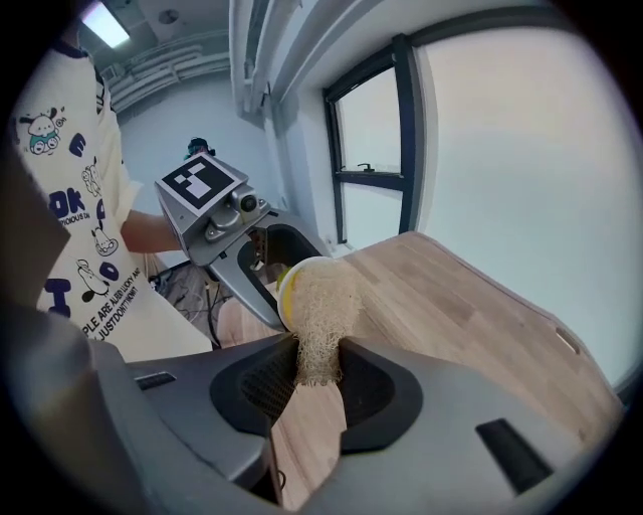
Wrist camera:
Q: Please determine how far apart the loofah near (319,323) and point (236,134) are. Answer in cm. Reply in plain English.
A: The segment joining the loofah near (319,323) and point (236,134) has a length of 236.7 cm.
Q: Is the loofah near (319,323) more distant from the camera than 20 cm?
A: No.
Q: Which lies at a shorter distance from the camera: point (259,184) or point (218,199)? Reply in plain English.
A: Between point (259,184) and point (218,199), the one that comes first in depth is point (218,199).
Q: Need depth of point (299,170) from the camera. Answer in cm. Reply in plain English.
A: From the look of it, point (299,170) is 148.2 cm from the camera.
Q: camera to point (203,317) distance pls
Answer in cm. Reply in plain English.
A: Point (203,317) sits 117.3 cm from the camera.
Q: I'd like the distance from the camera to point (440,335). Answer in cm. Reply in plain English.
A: The depth of point (440,335) is 23.2 cm.
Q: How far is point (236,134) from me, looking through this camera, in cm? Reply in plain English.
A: The estimated depth of point (236,134) from the camera is 146.2 cm.
